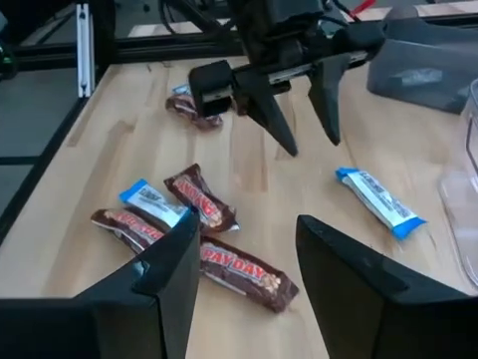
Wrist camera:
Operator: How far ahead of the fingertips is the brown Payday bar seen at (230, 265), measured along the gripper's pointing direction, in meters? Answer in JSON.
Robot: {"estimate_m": 0.130}
